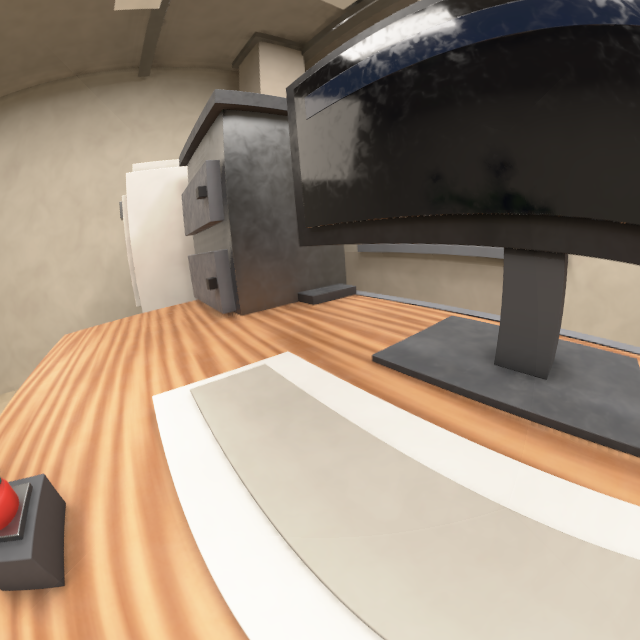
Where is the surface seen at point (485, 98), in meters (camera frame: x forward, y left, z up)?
(0.262, -0.242, 0.324)

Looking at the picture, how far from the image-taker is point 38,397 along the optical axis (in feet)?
1.277

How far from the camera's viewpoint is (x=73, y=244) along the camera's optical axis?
227.0cm

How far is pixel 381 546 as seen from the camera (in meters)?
0.149

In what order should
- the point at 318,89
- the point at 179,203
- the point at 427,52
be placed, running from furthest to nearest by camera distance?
the point at 179,203, the point at 318,89, the point at 427,52

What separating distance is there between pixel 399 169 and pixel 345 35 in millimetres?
3904

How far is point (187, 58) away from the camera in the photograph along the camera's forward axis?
2231 mm

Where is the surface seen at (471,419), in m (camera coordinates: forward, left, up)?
(0.308, -0.197, -0.129)

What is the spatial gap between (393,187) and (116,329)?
1093 mm

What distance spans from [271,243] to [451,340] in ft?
2.203

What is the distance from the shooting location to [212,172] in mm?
792

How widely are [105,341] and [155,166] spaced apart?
3.543ft

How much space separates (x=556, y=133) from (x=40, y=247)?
159.78 inches

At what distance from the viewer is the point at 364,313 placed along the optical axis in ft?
2.682

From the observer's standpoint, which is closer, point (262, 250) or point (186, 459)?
point (186, 459)

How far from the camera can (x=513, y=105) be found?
0.235m

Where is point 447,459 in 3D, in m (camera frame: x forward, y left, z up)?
(0.228, -0.125, -0.137)

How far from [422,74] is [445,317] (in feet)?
1.955

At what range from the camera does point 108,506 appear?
0.190 meters

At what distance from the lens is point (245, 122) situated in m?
0.764

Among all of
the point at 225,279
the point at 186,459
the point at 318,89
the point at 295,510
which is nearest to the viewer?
the point at 295,510

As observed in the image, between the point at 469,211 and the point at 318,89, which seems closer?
the point at 469,211
